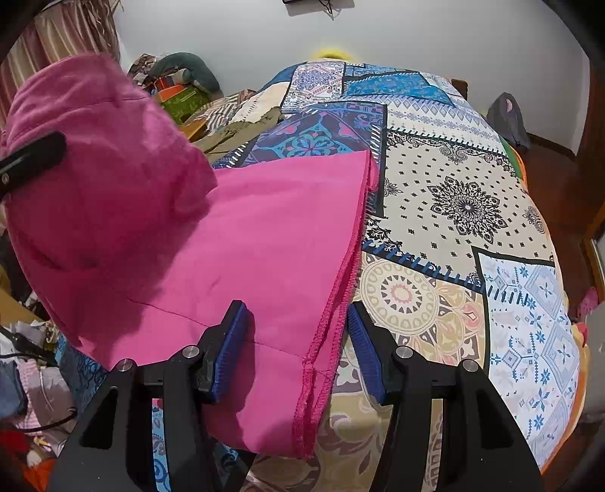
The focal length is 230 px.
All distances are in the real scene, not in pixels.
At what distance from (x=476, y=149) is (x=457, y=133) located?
0.043 meters

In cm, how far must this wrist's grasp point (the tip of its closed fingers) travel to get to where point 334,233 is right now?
6.0

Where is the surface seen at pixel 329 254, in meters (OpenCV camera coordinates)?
(0.021, 0.002, 0.144)

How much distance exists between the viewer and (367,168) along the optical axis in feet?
0.659

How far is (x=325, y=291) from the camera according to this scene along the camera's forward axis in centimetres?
12.8

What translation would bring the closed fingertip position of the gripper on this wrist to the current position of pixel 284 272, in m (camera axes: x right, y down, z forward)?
(-0.008, -0.024, 0.009)

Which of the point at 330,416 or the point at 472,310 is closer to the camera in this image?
the point at 330,416

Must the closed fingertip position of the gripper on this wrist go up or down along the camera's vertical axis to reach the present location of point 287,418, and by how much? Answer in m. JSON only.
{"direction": "down", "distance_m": 0.039}

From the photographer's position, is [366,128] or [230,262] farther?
[366,128]

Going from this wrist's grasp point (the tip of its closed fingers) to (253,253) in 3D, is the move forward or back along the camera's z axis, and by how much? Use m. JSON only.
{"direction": "forward", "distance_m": 0.021}

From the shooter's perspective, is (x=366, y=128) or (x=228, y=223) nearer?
(x=228, y=223)

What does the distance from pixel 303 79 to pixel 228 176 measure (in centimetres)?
59.3

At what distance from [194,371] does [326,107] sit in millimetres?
411

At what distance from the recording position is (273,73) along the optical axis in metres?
1.294

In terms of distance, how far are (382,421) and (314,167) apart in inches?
8.04

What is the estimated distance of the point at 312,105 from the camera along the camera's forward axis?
0.359 metres

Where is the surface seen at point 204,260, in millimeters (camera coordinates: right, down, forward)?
(-63, 6, 152)

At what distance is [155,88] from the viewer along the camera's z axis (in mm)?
1209

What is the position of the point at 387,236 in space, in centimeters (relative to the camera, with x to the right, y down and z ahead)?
(7.2, -1.1, 17.3)

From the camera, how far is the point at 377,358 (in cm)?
7.3

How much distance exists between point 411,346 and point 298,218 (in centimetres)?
11.4

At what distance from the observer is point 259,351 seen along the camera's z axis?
0.109 metres

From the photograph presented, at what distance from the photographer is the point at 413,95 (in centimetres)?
34.1

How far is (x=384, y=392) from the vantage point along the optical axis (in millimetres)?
60

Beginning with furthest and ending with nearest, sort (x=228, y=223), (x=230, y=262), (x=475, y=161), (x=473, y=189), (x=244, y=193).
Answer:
1. (x=475, y=161)
2. (x=473, y=189)
3. (x=244, y=193)
4. (x=228, y=223)
5. (x=230, y=262)

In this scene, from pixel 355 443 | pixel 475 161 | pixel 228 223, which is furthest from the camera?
pixel 475 161

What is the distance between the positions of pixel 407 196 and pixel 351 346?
19.1 centimetres
